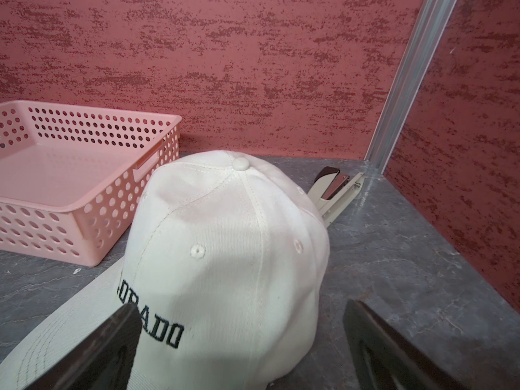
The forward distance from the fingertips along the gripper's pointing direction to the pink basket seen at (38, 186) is 23.6 centimetres.
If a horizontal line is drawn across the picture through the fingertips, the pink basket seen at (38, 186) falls above it.
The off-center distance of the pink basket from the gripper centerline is 30.9 centimetres left.
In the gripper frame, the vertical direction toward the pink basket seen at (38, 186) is down.
